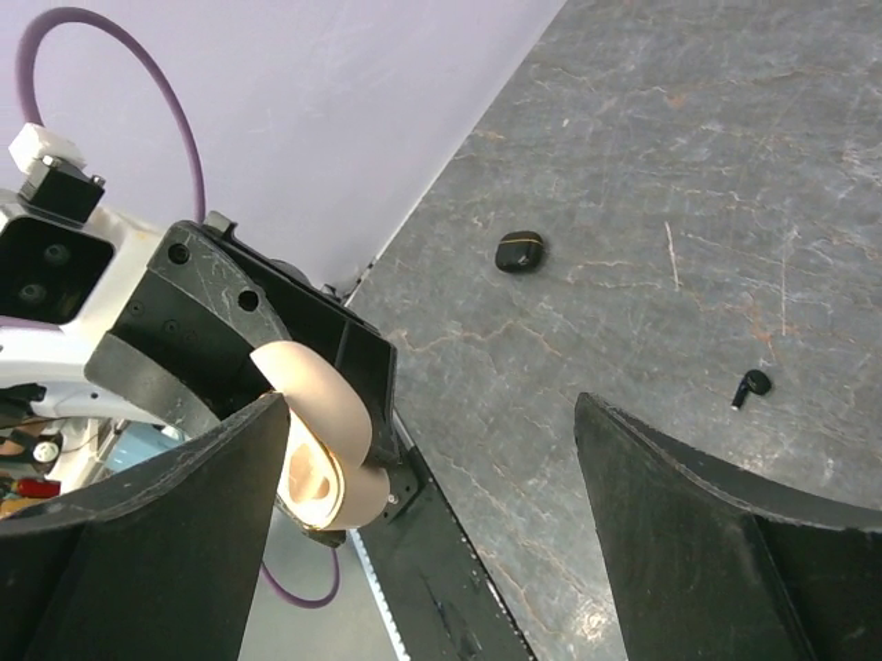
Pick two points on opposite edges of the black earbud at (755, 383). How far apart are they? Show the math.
Actual size ≈ 2.3 cm
Edge pixels: (735, 394), (766, 377)
Apparent size = sqrt((766 - 735)^2 + (394 - 377)^2) = 35 px
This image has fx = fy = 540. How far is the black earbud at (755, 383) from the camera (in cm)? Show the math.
Distance from the camera = focal length * actual size / apparent size = 540 * 2.3 / 35 = 35.5 cm
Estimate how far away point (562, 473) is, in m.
0.459
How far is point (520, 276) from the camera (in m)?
0.572
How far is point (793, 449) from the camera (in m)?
0.350
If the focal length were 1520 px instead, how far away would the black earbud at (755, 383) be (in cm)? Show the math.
Distance from the camera = focal length * actual size / apparent size = 1520 * 2.3 / 35 = 99.9 cm
